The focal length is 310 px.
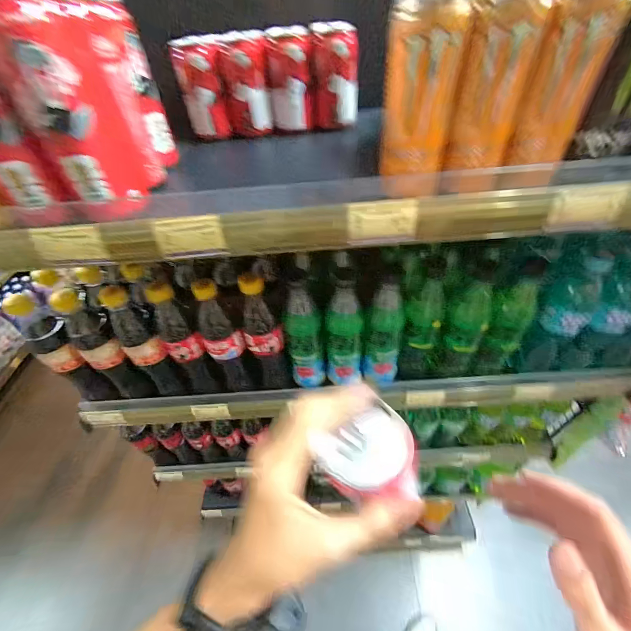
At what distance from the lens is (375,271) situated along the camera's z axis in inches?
16.66

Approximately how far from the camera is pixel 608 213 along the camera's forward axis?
0.306 m

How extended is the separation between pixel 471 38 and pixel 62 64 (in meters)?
0.311

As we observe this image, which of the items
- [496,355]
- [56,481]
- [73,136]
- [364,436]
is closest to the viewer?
[364,436]

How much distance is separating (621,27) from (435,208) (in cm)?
17.0

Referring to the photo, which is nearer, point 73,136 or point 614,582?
point 614,582

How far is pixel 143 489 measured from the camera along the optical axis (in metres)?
1.715

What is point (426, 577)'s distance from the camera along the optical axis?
1230 mm

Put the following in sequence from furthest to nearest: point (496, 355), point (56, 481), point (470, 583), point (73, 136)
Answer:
point (56, 481), point (470, 583), point (496, 355), point (73, 136)

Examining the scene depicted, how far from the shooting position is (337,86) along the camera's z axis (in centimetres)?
45.3

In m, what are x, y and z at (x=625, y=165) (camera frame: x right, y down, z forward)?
(0.292, -0.142, 0.292)

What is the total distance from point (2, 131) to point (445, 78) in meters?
0.364

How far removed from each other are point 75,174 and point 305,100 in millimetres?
341

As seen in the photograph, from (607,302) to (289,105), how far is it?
540 mm

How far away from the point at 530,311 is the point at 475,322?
8.3cm

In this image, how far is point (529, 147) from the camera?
286 mm

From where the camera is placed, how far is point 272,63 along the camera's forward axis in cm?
43.9

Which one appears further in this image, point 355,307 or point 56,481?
point 56,481

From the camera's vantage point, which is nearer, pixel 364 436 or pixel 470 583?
pixel 364 436

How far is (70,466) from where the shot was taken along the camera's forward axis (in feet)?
5.554

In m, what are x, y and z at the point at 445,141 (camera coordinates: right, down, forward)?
(0.118, -0.158, 0.282)

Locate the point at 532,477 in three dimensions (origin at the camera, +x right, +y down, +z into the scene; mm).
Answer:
(187, 139, 266)

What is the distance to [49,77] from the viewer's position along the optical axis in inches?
9.24
